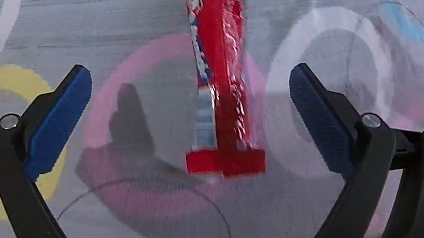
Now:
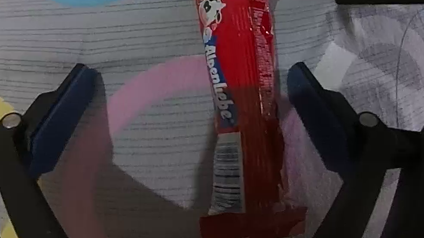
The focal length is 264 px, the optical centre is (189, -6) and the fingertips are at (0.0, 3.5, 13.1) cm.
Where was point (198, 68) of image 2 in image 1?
[185, 42]
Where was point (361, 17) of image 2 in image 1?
[320, 7]
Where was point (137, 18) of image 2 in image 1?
[139, 3]
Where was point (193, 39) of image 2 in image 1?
[183, 19]
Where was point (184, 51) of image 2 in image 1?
[176, 28]
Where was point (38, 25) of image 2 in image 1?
[61, 11]
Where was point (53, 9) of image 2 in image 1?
out of view
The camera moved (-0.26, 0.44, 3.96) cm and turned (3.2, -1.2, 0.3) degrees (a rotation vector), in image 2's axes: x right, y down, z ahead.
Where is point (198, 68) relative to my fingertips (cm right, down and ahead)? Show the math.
Same point in image 1: (185, 42)
Lens distortion: too large to triangulate
Depth ≈ 11.0 cm
Right of the camera = (x − centre x) × depth ÷ focal length = (198 − 189) × 11.0 ÷ 264 = 0.4 cm
Down from the camera = (y − centre y) × depth ÷ focal length = (68 − (-6)) × 11.0 ÷ 264 = 3.1 cm
From the fingertips = (right, down, depth) − fingertips = (0.4, 3.1, 11.0) − (0.0, 3.5, 13.1) = (0.4, -0.4, -2.1) cm
Between the fingers? yes
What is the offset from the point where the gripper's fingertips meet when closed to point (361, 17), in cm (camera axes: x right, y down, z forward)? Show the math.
Same point in image 1: (320, 7)
Lens distortion: too large to triangulate
Depth ≈ 12.3 cm
Right of the camera ≈ 9.5 cm
Down from the camera ≈ 1.3 cm
From the fingertips = (right, down, depth) − fingertips = (9.5, 1.3, 12.3) − (0.0, 3.5, 13.1) = (9.5, -2.2, -0.8) cm
Between the fingers? no
